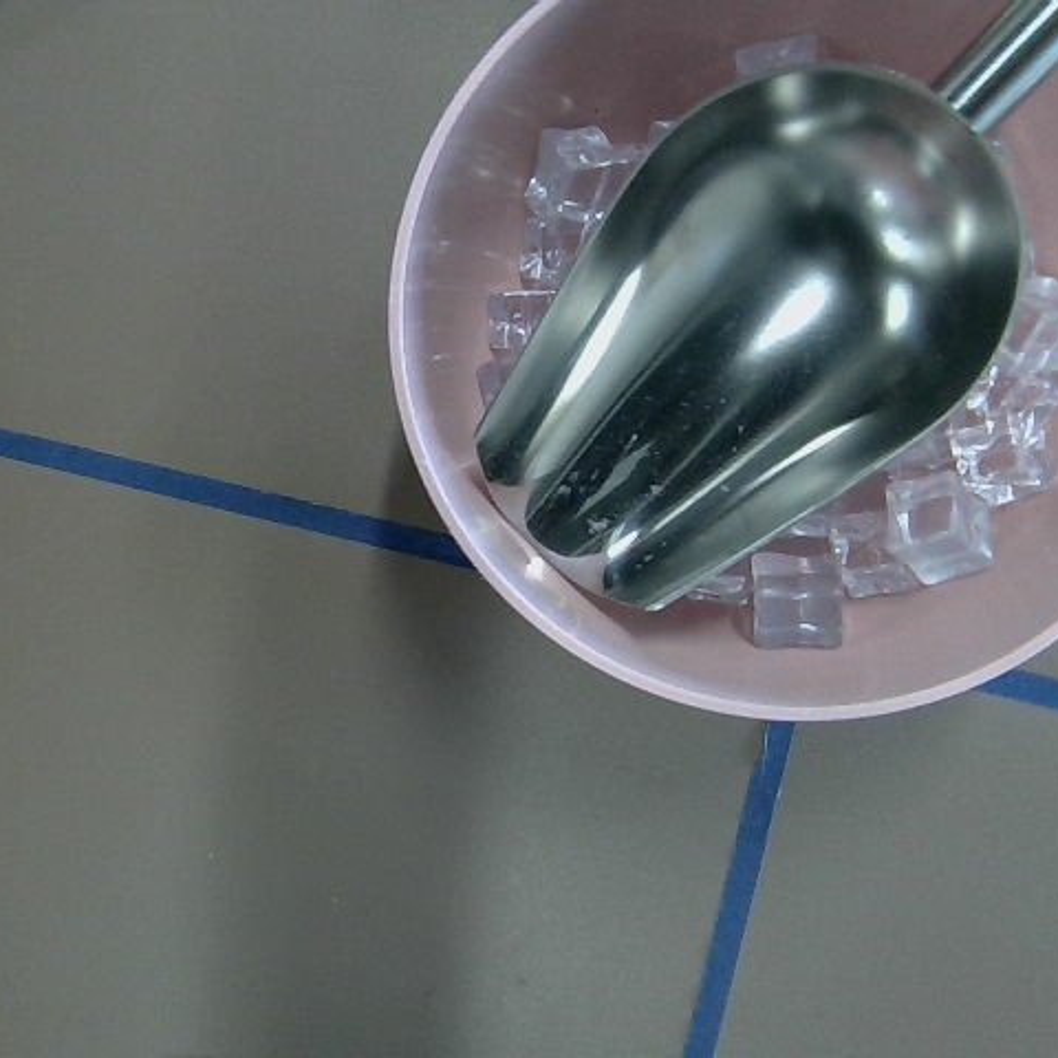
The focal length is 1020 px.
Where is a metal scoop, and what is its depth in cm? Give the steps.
Pixel: (792, 292)
Endpoints: (653, 155), (971, 382)
Size in pixels = √((971 − 653)² + (382 − 155)²) = 391 px
Actual size ≈ 9.6 cm
Distance from the camera = focal length × actual size ÷ size in pixels = 1020 × 9.6 ÷ 391 = 25.0 cm
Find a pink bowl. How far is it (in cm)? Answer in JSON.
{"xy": [616, 65], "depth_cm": 29.4}
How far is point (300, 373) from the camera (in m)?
0.357
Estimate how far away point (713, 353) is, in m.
0.264
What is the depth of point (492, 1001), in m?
0.351
